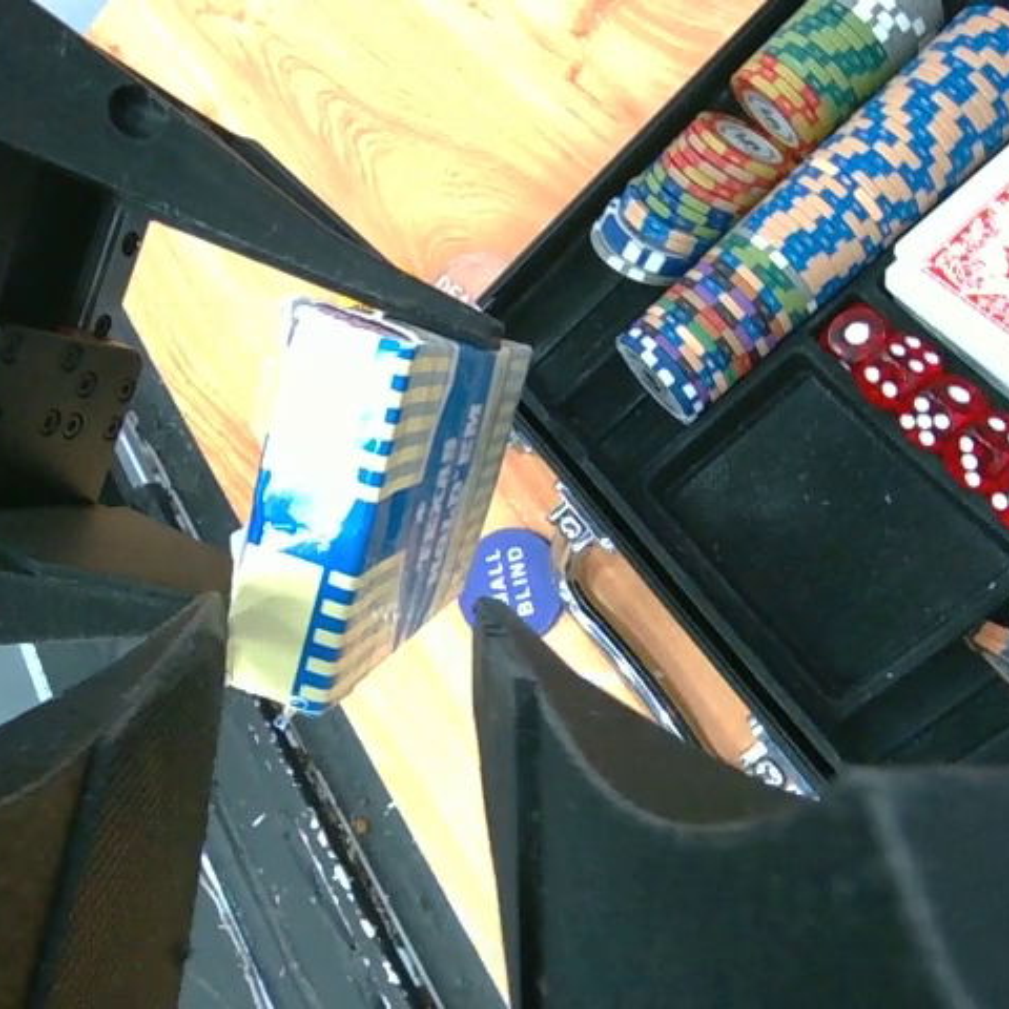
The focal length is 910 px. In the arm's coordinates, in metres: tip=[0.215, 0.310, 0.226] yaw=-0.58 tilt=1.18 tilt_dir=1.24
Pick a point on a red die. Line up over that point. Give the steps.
Red die: pixel (951, 404)
Spot straight below the gripper: (352, 618)
Error right in the picture ≈ 0.095 m
Error up in the picture ≈ 0.076 m
Picture right, in the arm's axes = (cos(yaw), sin(yaw)) = (cos(-0.58), sin(-0.58)) = (0.836, -0.548)
Picture up, in the arm's axes = (-sin(yaw), cos(yaw)) = (0.548, 0.836)
Move = error right × picture right + error up × picture up = 0.095 × (0.836, -0.548) + 0.076 × (0.548, 0.836) = (0.121, 0.011) m
Goal = tip + move = (0.215, 0.310) + (0.121, 0.011) = (0.336, 0.321) m
Length of the move = √(0.121² + 0.011²) = 0.121 m
Lined up before moving (within 0.02 m)? 0.121 ≥ 0.02, so no
